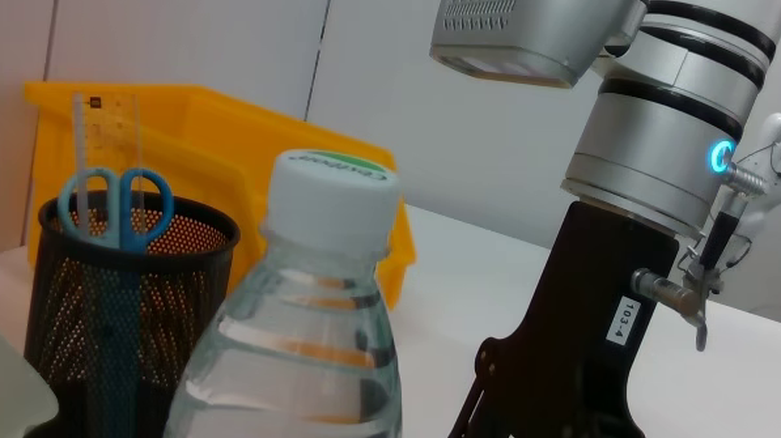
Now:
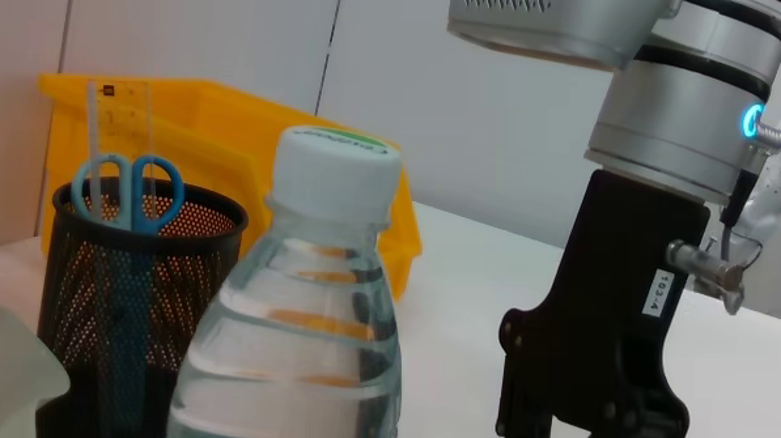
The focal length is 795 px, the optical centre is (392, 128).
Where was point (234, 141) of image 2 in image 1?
[224, 148]
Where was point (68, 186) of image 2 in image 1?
[55, 201]
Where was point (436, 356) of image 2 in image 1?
[430, 365]
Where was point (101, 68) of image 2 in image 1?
[88, 74]
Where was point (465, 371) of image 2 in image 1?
[460, 381]
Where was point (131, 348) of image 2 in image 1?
[120, 369]
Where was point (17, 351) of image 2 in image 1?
[3, 373]
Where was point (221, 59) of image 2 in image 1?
[210, 63]
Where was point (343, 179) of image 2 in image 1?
[341, 208]
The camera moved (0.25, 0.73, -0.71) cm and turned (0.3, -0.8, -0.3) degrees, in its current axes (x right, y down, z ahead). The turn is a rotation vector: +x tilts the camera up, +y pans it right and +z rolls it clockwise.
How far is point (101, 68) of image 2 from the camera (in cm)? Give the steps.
In image 1: (88, 74)
Lens distortion: small
Without the rotation = (88, 74) rotated by (-0.3, 0.8, 0.3) degrees = (101, 77)
Shift in y = 77 - 68 = 9 px, too small to triangulate
Depth by eye ≈ 56.9 cm
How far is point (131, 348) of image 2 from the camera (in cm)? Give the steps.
In image 1: (120, 369)
Lens distortion: small
Without the rotation = (120, 369) rotated by (-0.3, 0.8, 0.3) degrees = (131, 371)
Shift in y = 371 - 348 = 23 px
Pixels from centre = 371 - 128 = 243 px
Depth = (focal length × move down - pixels from centre × move ahead) / shift = (795 × 0.73 - 243 × (-0.71)) / 23 = (580.35 - (-172.53)) / 23 = 752.88 / 23 = 32.7 cm
